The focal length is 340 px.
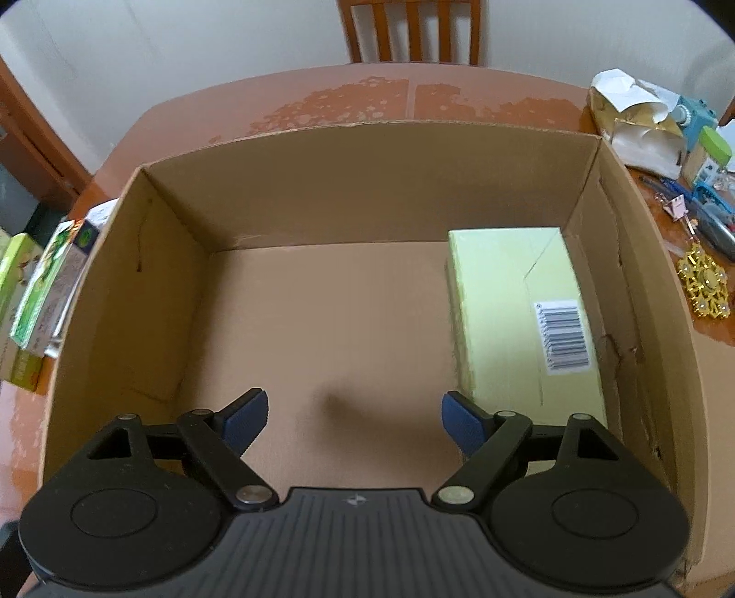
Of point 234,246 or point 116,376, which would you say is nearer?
point 116,376

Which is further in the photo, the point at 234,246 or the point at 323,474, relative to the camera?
the point at 234,246

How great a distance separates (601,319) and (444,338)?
4.21 inches

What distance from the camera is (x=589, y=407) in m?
0.132

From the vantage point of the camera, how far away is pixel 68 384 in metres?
0.115

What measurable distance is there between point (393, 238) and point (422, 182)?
50mm

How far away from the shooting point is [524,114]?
303 millimetres

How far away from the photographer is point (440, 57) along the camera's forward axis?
0.715 meters

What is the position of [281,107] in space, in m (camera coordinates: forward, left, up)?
(0.351, 0.091, 0.256)

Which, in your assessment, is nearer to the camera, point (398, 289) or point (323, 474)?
point (323, 474)

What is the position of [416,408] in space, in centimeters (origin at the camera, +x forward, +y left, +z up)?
(18.2, -3.3, -4.9)

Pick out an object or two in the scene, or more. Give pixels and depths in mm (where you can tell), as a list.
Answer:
- paper bag (639, 124)
- pale green carton (519, 313): 159 mm
- gold ornament (705, 285)
- open cardboard box (368, 184): 188 mm

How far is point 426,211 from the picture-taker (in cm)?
20.4

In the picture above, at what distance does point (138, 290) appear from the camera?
0.170 meters

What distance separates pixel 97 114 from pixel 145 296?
5.408ft

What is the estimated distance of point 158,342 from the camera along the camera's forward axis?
0.187 meters

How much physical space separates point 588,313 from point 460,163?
124 mm

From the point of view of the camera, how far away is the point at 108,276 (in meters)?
0.146
